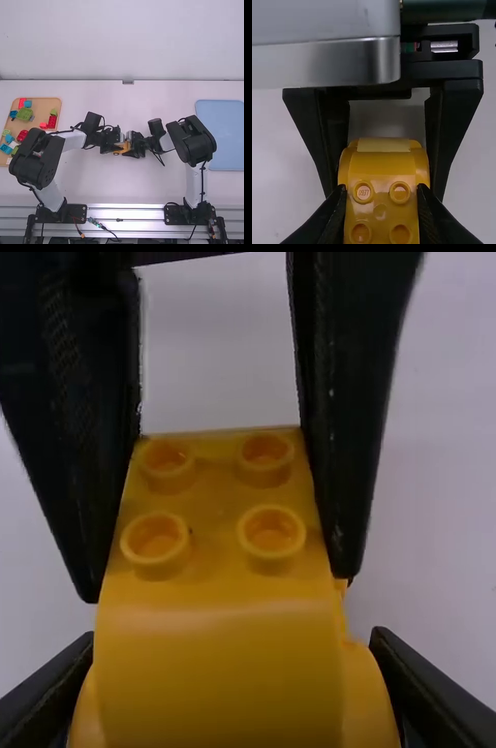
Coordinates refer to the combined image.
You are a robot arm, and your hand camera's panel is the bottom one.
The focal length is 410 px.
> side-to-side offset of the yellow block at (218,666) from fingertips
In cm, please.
left 0.3 cm
